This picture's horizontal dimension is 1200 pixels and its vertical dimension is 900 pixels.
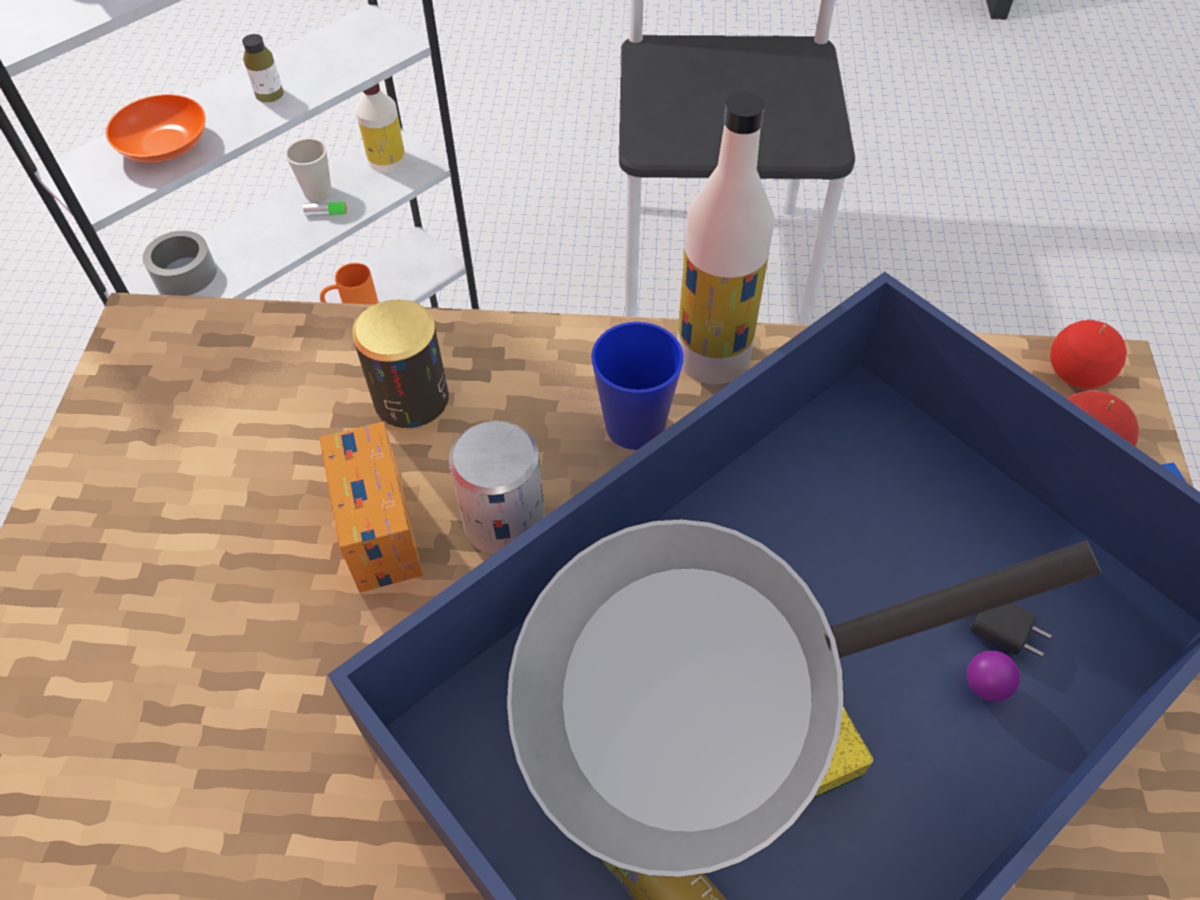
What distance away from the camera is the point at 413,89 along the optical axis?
2.762 m

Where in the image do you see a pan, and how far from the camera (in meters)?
(702, 688), 0.737 meters

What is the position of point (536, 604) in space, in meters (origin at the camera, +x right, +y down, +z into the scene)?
(-0.047, 0.115, 0.759)

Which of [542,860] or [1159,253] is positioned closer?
[542,860]

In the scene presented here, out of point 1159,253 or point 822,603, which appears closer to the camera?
point 822,603

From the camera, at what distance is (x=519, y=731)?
736 mm

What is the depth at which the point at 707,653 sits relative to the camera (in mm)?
744

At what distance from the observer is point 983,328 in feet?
7.403

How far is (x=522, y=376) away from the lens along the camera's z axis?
3.375 ft

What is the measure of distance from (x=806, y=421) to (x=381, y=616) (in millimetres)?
438

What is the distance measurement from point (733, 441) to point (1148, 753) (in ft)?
1.365

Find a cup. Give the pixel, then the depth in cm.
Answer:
[636, 369], 97.1 cm

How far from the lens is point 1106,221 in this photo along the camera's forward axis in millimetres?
2447

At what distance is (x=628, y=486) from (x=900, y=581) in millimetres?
258

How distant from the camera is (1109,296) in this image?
7.573 ft

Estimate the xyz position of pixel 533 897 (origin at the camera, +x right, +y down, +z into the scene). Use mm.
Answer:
(-48, 326, 745)

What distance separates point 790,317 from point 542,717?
1670mm

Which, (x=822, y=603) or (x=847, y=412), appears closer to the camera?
(x=822, y=603)

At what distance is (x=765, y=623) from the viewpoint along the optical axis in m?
0.737
